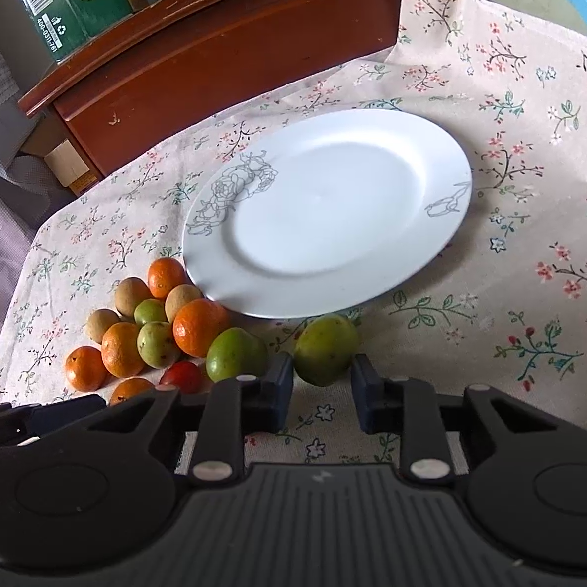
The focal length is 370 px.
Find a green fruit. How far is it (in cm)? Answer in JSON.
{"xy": [326, 345], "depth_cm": 16.1}
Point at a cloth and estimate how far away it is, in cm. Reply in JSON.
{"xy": [572, 293], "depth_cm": 15.9}
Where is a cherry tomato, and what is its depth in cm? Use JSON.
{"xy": [186, 375], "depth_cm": 18.9}
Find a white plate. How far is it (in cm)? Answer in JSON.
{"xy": [332, 209], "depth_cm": 24.7}
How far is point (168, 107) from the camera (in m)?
0.37
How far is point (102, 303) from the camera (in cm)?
27.2
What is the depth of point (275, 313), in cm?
19.3
